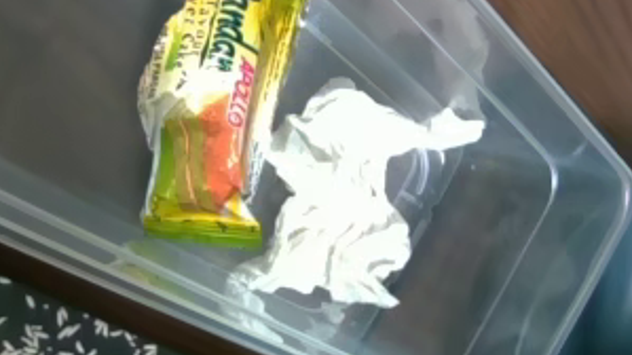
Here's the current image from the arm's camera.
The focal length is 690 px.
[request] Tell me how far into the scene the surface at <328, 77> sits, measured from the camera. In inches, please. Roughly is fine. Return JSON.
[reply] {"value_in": 13}
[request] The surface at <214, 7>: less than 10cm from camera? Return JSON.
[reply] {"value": false}
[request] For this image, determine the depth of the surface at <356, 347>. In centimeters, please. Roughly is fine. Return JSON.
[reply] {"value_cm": 37}
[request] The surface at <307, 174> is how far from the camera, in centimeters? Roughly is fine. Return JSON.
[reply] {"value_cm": 30}
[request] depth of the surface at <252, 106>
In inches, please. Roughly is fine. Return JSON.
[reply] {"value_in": 10}
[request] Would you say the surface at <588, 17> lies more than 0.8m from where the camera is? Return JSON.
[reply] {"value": false}
